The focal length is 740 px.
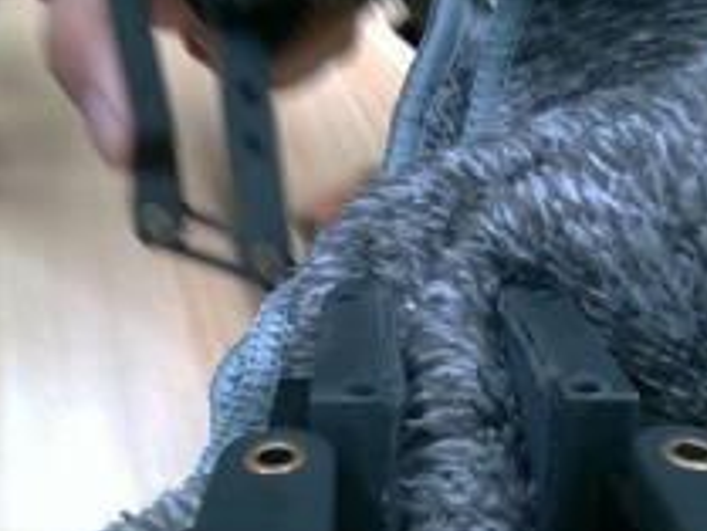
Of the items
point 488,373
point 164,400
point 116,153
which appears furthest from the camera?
point 164,400

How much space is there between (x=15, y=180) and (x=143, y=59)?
0.184 m

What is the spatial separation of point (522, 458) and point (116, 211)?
22.9 centimetres

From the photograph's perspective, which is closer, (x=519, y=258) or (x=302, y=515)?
(x=302, y=515)

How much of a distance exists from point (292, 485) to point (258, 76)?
0.319ft

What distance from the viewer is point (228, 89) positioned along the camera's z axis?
0.469 ft

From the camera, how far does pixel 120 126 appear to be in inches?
5.77

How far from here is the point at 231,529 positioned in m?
0.061

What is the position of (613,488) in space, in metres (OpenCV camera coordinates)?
(0.026, 0.023, 0.072)

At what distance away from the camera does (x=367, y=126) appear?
311 millimetres

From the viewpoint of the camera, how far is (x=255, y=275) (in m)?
0.148

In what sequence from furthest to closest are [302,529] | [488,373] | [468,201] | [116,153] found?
1. [116,153]
2. [468,201]
3. [488,373]
4. [302,529]

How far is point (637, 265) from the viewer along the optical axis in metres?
0.099

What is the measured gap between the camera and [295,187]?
0.951 ft

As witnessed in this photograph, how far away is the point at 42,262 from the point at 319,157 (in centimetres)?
11.2

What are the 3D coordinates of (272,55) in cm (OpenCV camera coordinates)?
(-1.6, -4.2, 14.9)

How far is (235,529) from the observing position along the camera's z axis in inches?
2.39

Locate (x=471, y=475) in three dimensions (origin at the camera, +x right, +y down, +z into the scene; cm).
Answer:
(1.4, 2.5, 8.5)

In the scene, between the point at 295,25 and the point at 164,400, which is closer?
the point at 295,25

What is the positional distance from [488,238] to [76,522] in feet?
0.520

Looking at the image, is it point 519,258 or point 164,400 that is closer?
point 519,258

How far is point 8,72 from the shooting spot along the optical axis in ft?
1.114

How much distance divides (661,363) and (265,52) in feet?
0.307
